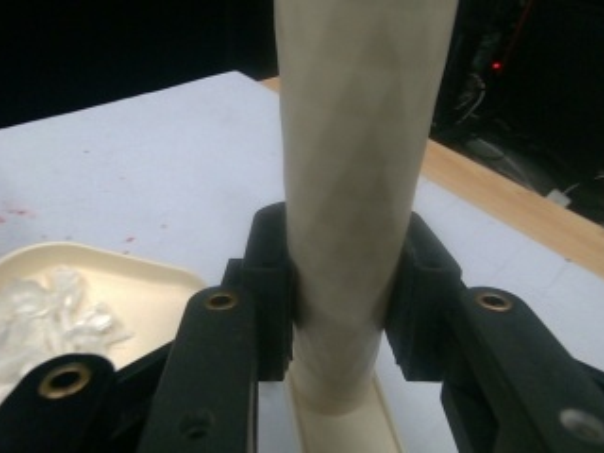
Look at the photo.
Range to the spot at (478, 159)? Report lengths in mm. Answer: 1737 millimeters
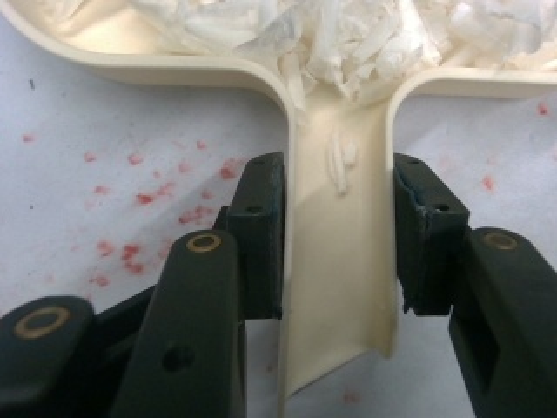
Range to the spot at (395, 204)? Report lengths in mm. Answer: 80 millimeters
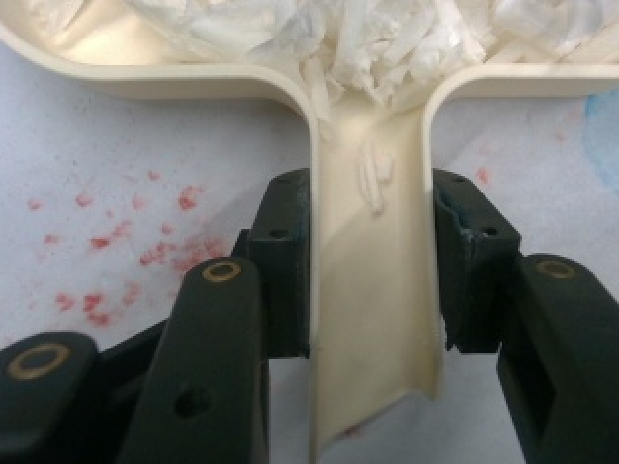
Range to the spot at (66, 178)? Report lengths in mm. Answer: 116 millimeters
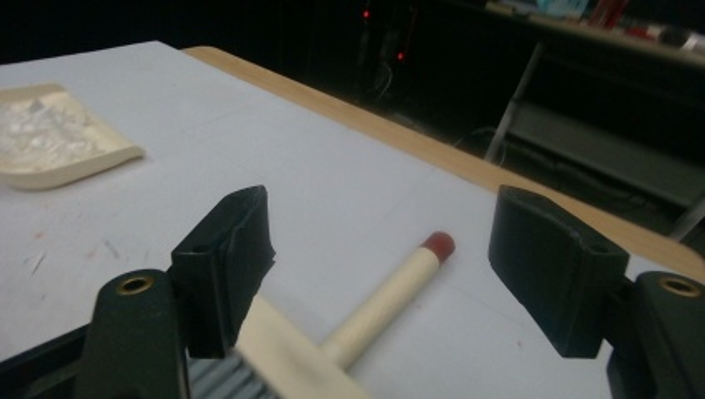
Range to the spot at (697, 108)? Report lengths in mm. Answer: 1265 millimeters
